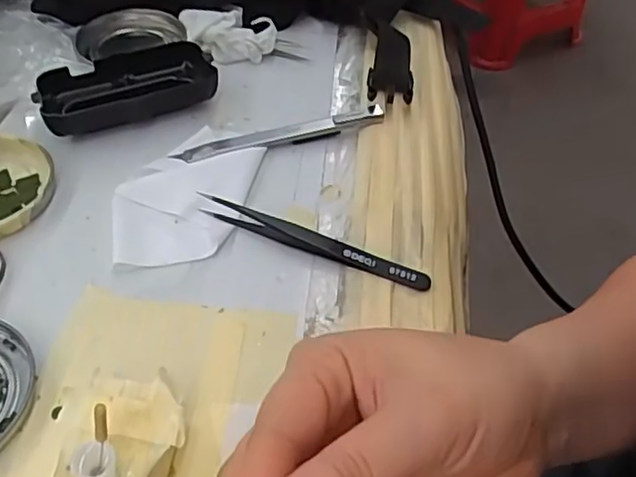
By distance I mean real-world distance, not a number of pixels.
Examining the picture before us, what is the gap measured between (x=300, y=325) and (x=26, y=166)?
196 millimetres

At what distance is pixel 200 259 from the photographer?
33.2 cm

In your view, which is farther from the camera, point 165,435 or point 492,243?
point 492,243

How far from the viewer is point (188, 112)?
408mm

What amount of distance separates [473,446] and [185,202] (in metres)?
0.226

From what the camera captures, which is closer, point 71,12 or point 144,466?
point 144,466

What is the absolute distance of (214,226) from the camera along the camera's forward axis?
34.8 cm

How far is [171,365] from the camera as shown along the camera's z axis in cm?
29.3

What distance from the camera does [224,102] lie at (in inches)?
16.29

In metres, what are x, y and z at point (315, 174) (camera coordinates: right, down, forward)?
(-0.002, -0.039, 0.382)

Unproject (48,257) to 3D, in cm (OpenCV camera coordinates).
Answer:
(-14.2, 1.0, 33.0)

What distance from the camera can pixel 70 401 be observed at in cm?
24.5

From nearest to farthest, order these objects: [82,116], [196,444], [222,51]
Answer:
[196,444] → [82,116] → [222,51]

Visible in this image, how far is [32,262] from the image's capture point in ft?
1.075

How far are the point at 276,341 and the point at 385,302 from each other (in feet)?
0.194

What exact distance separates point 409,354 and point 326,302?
0.117m

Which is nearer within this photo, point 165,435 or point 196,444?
point 165,435

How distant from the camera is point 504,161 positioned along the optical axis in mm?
1917

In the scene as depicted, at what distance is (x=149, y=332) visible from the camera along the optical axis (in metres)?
0.304

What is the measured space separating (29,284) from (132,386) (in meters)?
0.107

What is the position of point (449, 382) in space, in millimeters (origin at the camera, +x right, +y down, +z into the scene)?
(39, 43, 187)

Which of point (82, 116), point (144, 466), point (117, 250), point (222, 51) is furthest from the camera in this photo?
point (222, 51)

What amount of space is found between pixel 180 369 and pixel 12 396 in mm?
74
